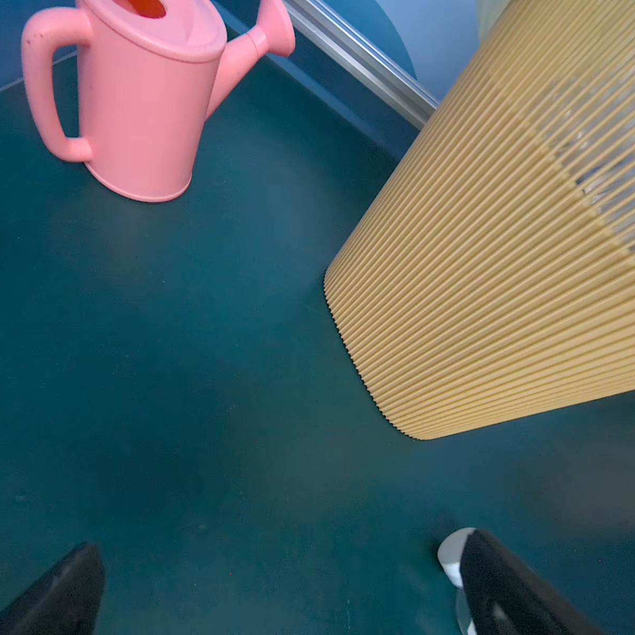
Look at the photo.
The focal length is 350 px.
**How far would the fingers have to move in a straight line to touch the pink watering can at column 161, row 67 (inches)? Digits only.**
10.4

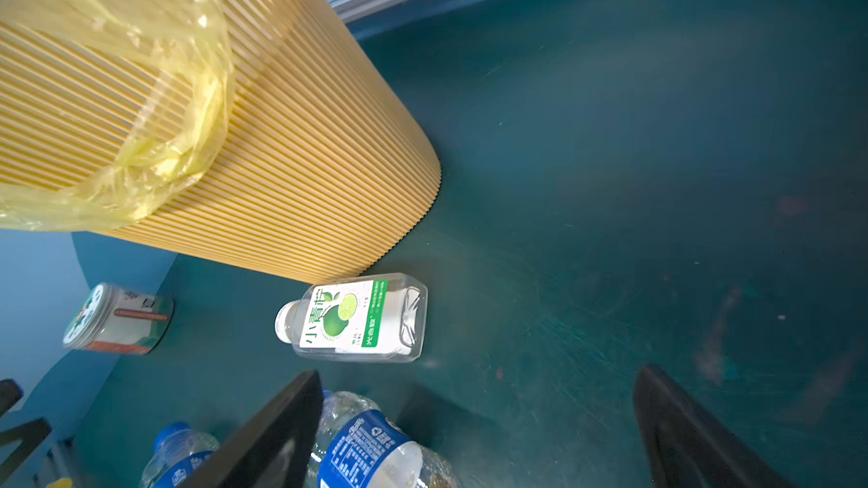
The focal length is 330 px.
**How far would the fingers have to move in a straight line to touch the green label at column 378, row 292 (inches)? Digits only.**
8.1

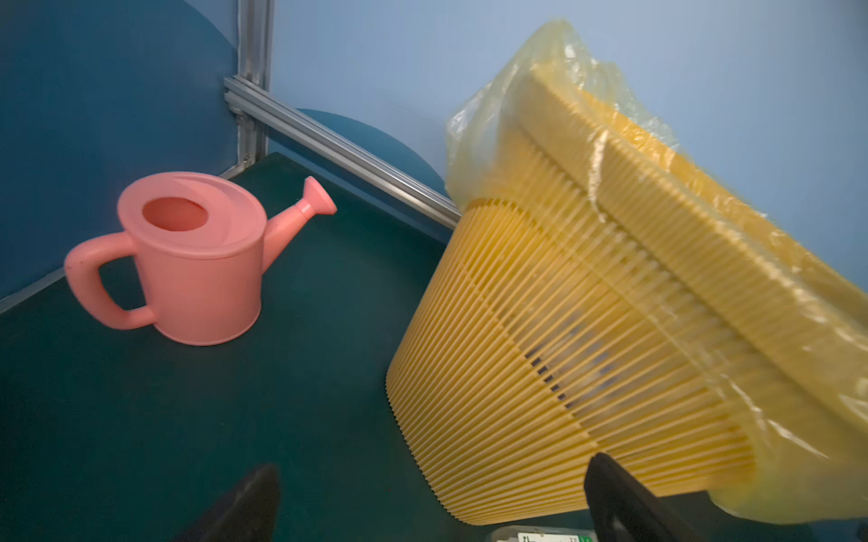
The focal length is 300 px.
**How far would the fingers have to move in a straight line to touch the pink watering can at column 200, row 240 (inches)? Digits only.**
9.3

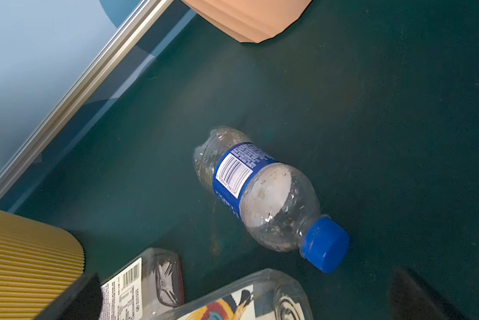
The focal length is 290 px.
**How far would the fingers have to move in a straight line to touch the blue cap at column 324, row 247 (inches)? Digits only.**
4.5

